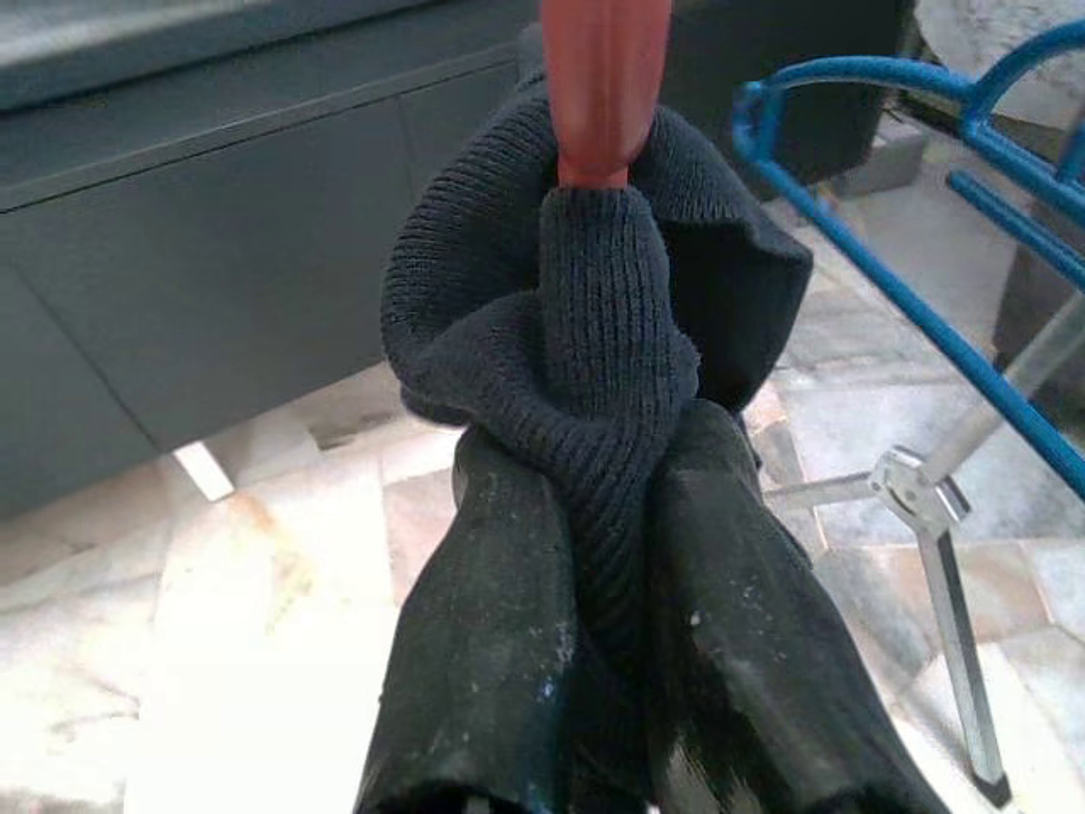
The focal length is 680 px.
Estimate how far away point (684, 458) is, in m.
0.074
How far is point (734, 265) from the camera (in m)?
0.093
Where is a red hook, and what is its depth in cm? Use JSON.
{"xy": [604, 46], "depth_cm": 6.1}
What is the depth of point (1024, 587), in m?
0.815
